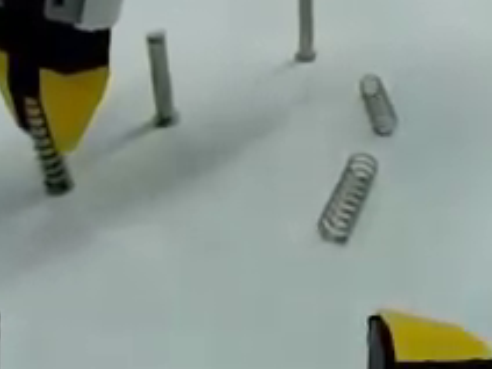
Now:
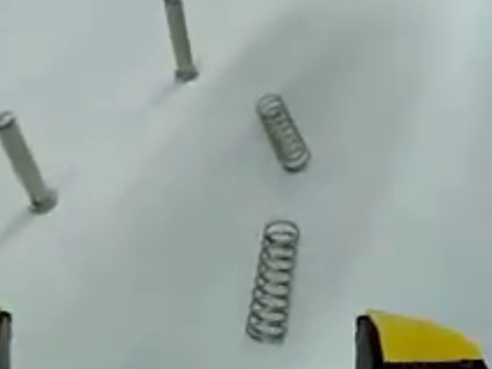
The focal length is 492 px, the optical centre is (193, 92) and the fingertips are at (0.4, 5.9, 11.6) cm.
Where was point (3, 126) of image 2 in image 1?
[154, 39]
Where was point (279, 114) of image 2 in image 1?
[377, 94]
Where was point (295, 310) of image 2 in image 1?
[359, 226]
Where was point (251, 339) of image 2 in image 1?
[320, 238]
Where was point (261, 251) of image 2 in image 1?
[341, 178]
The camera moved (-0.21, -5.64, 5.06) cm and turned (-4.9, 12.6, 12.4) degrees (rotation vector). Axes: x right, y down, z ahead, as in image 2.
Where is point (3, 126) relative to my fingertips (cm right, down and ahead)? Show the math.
Same point in image 1: (154, 39)
Lens distortion: large, but it mostly cancels out here
With the camera's turn undone = (154, 39) rotated by (4.9, -12.6, -12.4) degrees = (25, 15)
Parallax in y = 15 - 126 = -111 px
Pixels from centre = 15 - 92 = -77 px
Depth = (focal length · move down - pixels from centre · move ahead) / parallax = (492 · (-5.64) - (-77) · 5.06) / (-111) = (-2774.88 - (-389.62)) / (-111) = -2385.26 / (-111) = 21.5 cm
Right of the camera ≈ -8.7 cm
Down from the camera ≈ 1.6 cm
Offset = (right, down, depth) - fingertips = (-8.7, 1.6, 21.5) - (0.4, 5.9, 11.6) = (-9.1, -4.3, 9.9) cm
If I closed now, would that point be between the fingertips? no
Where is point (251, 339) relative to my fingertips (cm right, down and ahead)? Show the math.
Same point in image 1: (320, 238)
Lens distortion: too large to triangulate
Depth by eye ≈ 17.0 cm
Right of the camera ≈ 2.2 cm
Down from the camera ≈ 9.4 cm
Offset = (right, down, depth) - fingertips = (2.2, 9.4, 17.0) - (0.4, 5.9, 11.6) = (1.8, 3.5, 5.4) cm
If I closed now, would that point be between the fingertips? no
